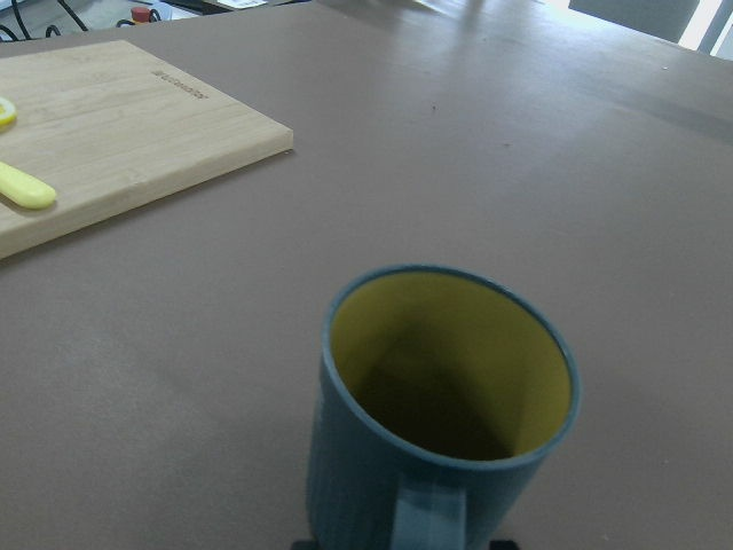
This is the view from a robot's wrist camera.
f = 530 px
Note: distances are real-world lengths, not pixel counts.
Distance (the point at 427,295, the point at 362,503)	7.5 centimeters
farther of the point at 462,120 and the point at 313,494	The point at 462,120
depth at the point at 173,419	24.1 centimeters
